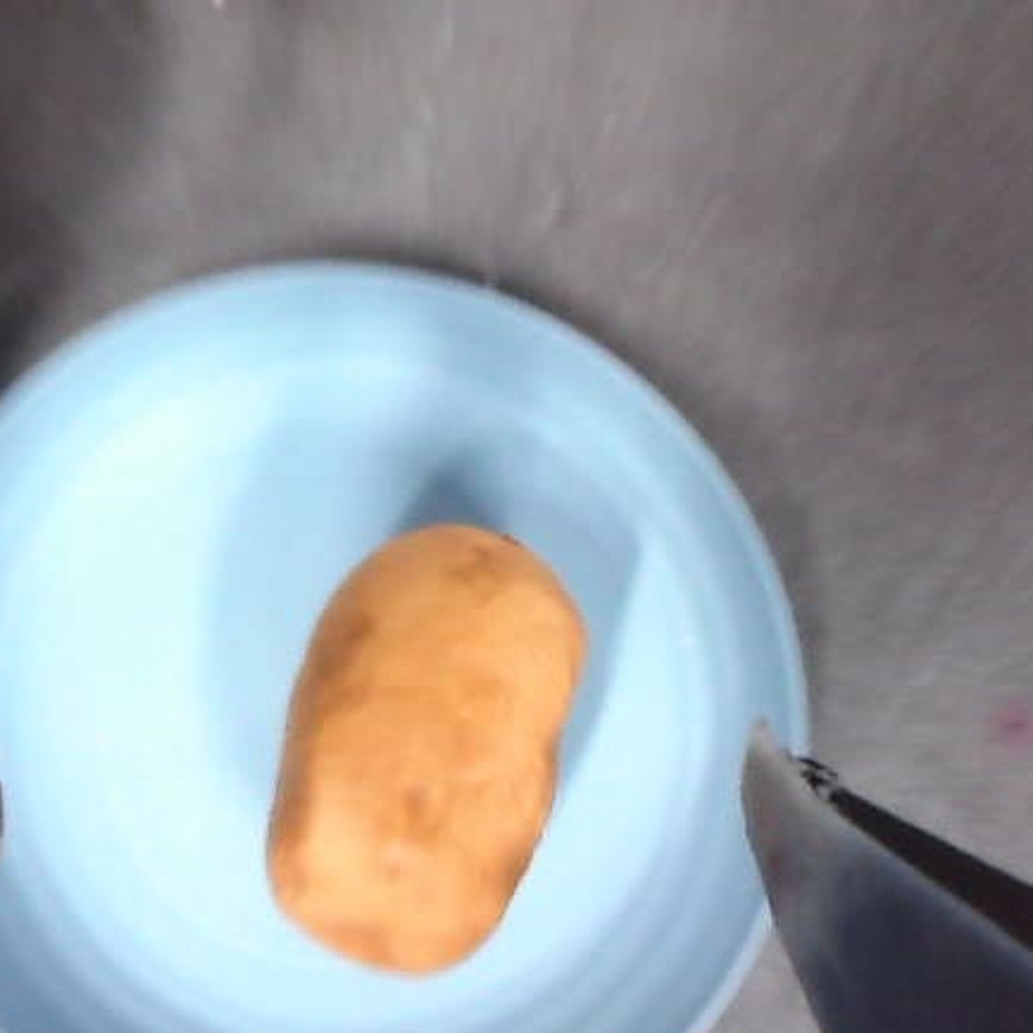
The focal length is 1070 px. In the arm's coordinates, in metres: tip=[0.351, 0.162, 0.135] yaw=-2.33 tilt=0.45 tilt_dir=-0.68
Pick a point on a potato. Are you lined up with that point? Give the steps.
Potato: at (434, 696)
Going straight down, the gripper lands at: (391, 732)
Gap right in the picture ≈ 0.008 m
Gap up in the picture ≈ 0.008 m
Picture right, in the arm's axes = (cos(yaw), sin(yaw)) = (cos(-2.33), sin(-2.33)) = (-0.688, -0.725)
Picture up, in the arm's axes = (-sin(yaw), cos(yaw)) = (0.725, -0.688)
Move = gap right · picture right + gap up · picture up = 0.008 · (-0.688, -0.725) + 0.008 · (0.725, -0.688) = (0.000, -0.011) m
New position = tip + move = (0.351, 0.162) + (0.000, -0.011) = (0.351, 0.151) m
Distance to move = √(0.000² + (-0.011)²) = 0.011 m
Lined up (within 0.02 m)? 0.011 < 0.02, so yes
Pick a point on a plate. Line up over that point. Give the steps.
Plate: at (127, 553)
Going straight down, the gripper lands at: (391, 732)
Gap right in the picture ≈ -0.063 m
Gap up in the picture ≈ 0.038 m
Picture right, in the arm's axes = (cos(yaw), sin(yaw)) = (cos(-2.33), sin(-2.33)) = (-0.688, -0.725)
Picture up, in the arm's axes = (-sin(yaw), cos(yaw)) = (0.725, -0.688)
Move = gap right · picture right + gap up · picture up = -0.063 · (-0.688, -0.725) + 0.038 · (0.725, -0.688) = (0.071, 0.020) m
New position = tip + move = (0.351, 0.162) + (0.071, 0.020) = (0.422, 0.182) m
Distance to move = √(0.071² + 0.020²) = 0.074 m
Lined up before the move (within 0.02 m)? 0.074 ≥ 0.02, so no
